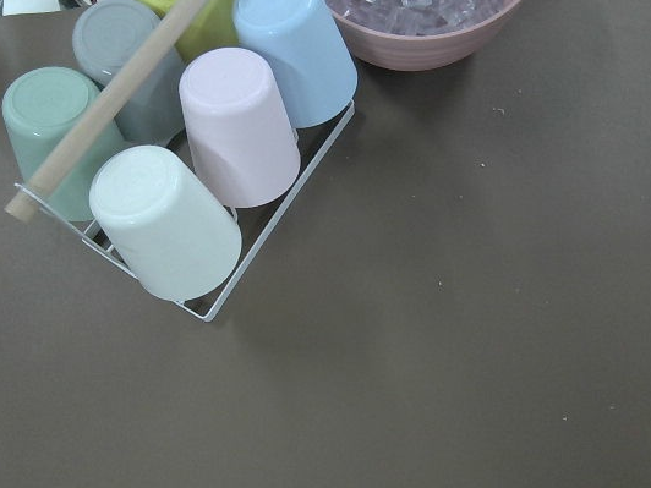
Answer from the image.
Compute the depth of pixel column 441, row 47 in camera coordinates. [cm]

43.2 cm.

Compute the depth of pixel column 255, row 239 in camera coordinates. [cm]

47.8 cm.

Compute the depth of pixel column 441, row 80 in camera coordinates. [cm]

51.5 cm.

